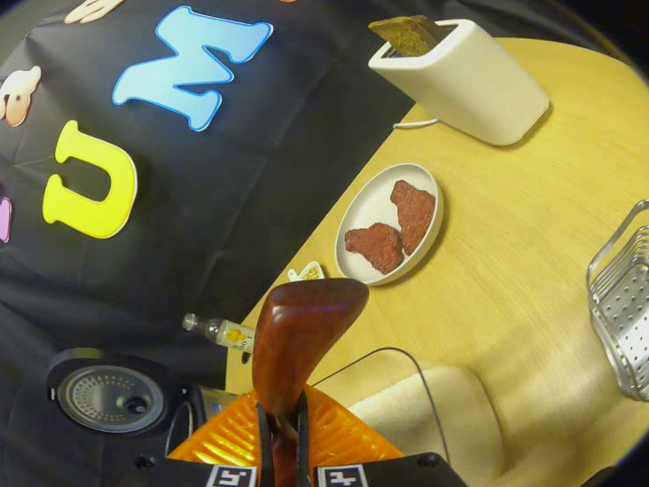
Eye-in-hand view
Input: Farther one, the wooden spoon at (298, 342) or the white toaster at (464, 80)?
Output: The white toaster
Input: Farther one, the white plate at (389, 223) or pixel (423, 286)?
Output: The white plate at (389, 223)
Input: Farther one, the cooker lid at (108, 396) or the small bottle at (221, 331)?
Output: The small bottle
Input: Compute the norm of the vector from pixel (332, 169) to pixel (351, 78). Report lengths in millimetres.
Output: 280 millimetres
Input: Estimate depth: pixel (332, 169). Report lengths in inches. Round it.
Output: 28 inches
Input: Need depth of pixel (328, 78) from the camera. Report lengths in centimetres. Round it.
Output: 58 centimetres
